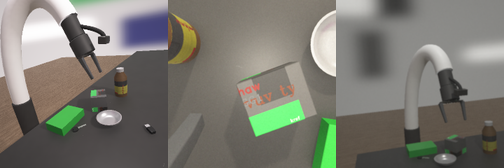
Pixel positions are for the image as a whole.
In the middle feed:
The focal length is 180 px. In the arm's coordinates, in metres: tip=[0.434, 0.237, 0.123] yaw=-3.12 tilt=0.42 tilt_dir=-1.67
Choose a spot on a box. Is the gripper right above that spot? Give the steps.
Box: at (276, 98)
Going straight down, the gripper lands at: (267, 99)
Error right in the picture ≈ 0.009 m
Error up in the picture ≈ 0.001 m
Picture right, in the arm's axes = (cos(yaw), sin(yaw)) = (cos(-3.12), sin(-3.12)) = (-1.000, -0.022)
Picture up, in the arm's axes = (-sin(yaw), cos(yaw)) = (0.022, -1.000)
Move = error right * picture right + error up * picture up = 0.009 * (-1.000, -0.022) + 0.001 * (0.022, -1.000) = (-0.009, -0.001) m
New position = tip + move = (0.434, 0.237) + (-0.009, -0.001) = (0.425, 0.236) m
Distance to move = sqrt((-0.009)^2 + (-0.001)^2) = 0.009 m
Lined up (within 0.02 m)? 0.009 < 0.02, so yes
